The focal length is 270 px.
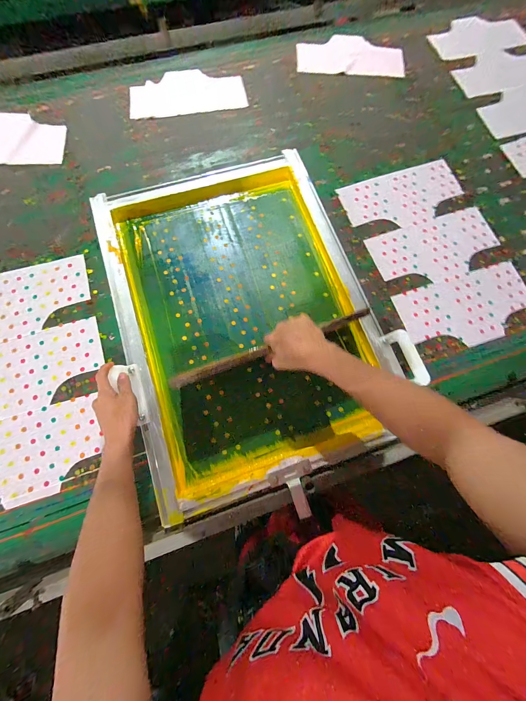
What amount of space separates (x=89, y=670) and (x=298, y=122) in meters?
1.13

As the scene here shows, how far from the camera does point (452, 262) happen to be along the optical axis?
2.151 ft

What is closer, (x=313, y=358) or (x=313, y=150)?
(x=313, y=358)

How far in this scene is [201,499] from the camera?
19.27 inches

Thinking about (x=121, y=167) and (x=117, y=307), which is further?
(x=121, y=167)

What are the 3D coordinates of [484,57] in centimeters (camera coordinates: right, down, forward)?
(77.3, -102.5, 93.9)

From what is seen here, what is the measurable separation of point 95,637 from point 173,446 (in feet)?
0.90

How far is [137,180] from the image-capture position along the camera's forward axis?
0.70 m

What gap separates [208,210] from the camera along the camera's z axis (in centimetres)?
68.6

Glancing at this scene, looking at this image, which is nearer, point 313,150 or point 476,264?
point 476,264

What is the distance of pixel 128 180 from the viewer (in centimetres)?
70.6

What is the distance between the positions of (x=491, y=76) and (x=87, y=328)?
5.060 feet

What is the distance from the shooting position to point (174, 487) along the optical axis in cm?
49.3

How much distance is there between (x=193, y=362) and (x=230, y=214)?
394 mm

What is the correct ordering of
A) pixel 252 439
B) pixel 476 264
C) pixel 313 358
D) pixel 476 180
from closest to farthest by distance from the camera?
pixel 313 358 < pixel 252 439 < pixel 476 264 < pixel 476 180

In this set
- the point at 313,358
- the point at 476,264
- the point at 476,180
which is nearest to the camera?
the point at 313,358

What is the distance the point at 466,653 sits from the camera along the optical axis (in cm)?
16.4

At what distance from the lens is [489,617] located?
0.555 ft

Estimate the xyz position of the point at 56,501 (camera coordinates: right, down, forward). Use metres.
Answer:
(-0.384, 0.281, 0.501)

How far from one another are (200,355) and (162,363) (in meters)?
0.08

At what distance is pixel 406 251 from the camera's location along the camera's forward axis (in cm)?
66.3

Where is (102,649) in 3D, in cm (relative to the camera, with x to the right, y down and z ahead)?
(-16.4, 30.5, 27.4)

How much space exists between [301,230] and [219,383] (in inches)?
16.64
